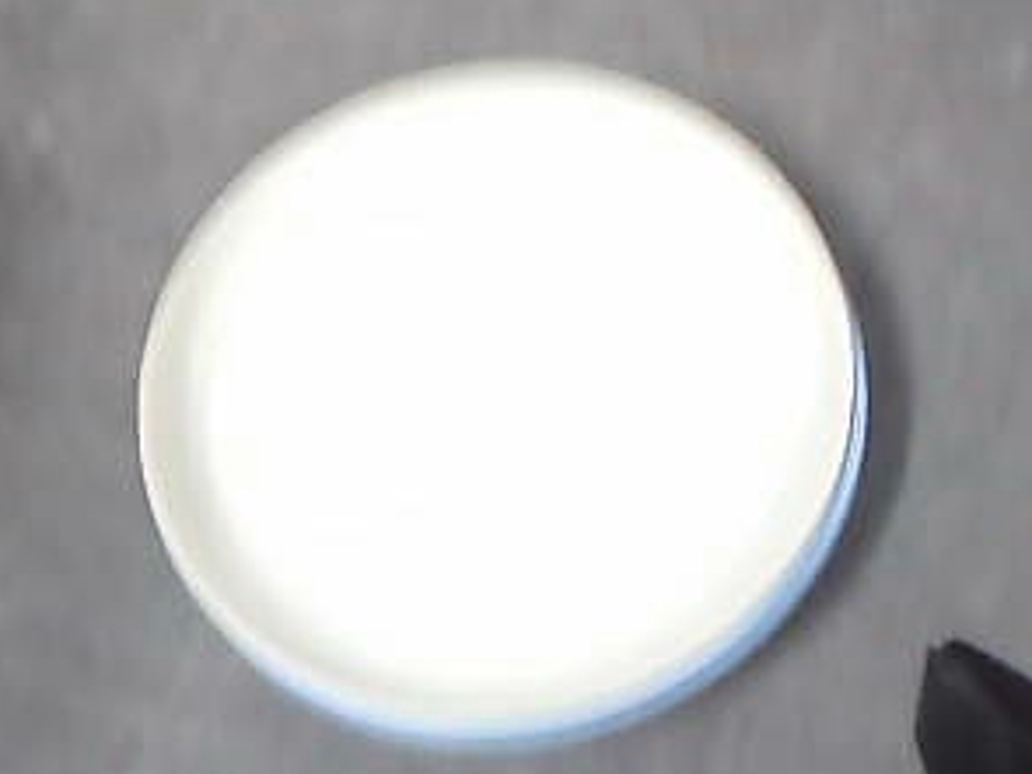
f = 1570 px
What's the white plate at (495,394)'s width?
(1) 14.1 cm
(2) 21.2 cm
(2) 21.2 cm
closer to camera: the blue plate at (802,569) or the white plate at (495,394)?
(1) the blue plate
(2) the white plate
(1) the blue plate
